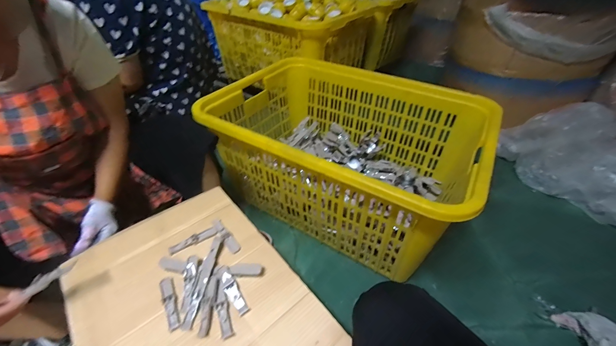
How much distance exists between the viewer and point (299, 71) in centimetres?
115.1

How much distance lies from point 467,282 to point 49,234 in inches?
42.67

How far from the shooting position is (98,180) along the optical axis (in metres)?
0.640

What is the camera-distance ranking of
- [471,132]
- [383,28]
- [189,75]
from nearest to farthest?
[471,132], [189,75], [383,28]

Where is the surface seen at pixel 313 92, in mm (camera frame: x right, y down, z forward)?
(23, -365, 1195)

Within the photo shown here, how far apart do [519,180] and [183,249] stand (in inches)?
51.75

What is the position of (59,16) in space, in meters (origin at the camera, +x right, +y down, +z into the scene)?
(-0.500, -0.315, 0.534)

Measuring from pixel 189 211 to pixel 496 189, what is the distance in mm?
1171

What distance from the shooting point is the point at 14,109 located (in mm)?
517

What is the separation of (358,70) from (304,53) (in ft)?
1.072

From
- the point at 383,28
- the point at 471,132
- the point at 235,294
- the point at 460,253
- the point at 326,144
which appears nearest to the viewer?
the point at 235,294

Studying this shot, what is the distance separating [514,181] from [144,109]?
59.58 inches

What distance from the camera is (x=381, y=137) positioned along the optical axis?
3.618 ft

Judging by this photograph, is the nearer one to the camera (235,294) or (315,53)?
(235,294)

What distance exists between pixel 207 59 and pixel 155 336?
3.379 ft

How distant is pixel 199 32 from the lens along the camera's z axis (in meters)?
1.035

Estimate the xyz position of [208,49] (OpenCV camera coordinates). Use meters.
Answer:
(-0.420, -0.523, 1.123)

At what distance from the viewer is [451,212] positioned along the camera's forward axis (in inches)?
19.65

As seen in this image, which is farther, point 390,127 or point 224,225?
point 390,127

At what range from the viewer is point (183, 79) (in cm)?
100.4

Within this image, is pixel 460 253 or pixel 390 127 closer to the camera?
pixel 460 253

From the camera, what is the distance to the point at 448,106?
0.911 m

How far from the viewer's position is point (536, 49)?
1011 millimetres
